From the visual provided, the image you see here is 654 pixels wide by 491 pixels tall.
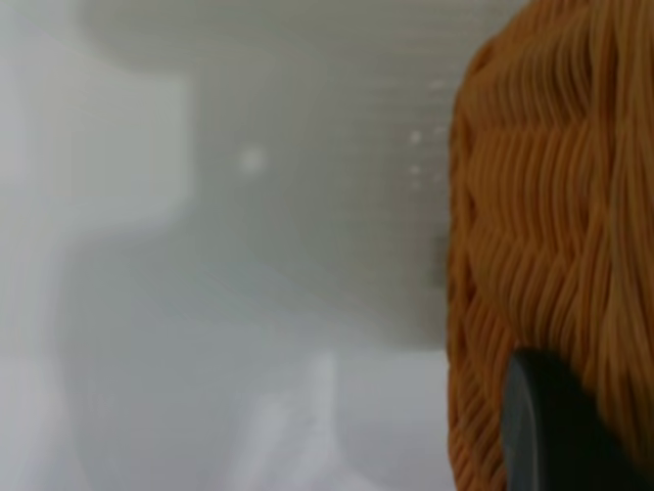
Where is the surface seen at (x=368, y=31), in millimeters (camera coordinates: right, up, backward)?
(11, 73, -207)

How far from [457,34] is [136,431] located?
177mm

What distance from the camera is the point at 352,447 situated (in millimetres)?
241

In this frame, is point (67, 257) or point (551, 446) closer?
point (551, 446)

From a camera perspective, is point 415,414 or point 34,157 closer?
point 34,157

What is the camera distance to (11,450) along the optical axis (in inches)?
8.56

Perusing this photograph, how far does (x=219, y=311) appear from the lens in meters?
0.219

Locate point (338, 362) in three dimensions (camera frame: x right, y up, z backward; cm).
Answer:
(0.2, -4.1, -23.2)

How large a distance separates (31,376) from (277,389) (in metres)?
0.083

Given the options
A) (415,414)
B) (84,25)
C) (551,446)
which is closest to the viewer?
(551,446)

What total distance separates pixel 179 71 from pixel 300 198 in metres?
0.056

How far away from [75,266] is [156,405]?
0.057 metres

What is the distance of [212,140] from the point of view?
206 millimetres

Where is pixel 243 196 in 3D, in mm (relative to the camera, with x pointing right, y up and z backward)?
(-31, 19, -212)

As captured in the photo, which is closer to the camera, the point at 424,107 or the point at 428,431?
the point at 424,107

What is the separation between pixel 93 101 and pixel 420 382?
0.151 meters

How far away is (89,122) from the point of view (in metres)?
0.198

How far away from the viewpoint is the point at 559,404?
4.08 inches

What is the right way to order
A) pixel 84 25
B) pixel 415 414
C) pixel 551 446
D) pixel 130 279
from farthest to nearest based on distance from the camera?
pixel 415 414 > pixel 130 279 > pixel 84 25 > pixel 551 446

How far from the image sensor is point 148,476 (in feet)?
0.750

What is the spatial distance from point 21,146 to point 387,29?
0.122 metres

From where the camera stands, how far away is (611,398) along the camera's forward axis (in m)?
0.095

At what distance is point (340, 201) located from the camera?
21.8 cm
